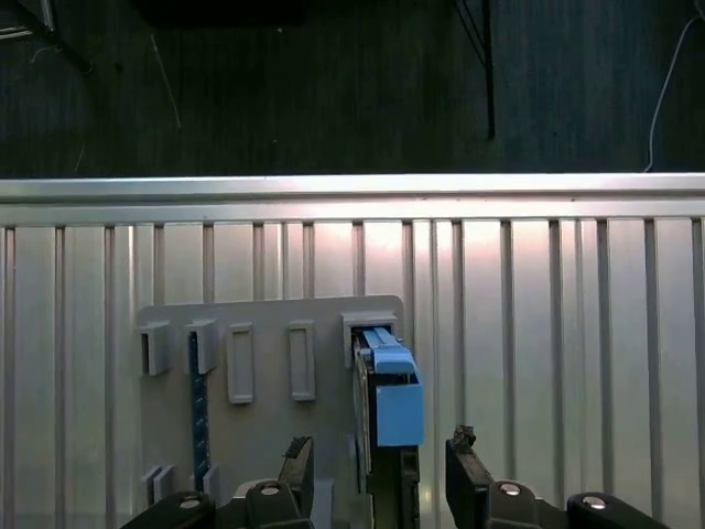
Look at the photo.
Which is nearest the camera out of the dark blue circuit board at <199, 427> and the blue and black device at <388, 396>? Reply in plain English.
That's the blue and black device.
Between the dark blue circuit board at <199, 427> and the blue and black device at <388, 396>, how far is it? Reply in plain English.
Estimated: 193 mm.
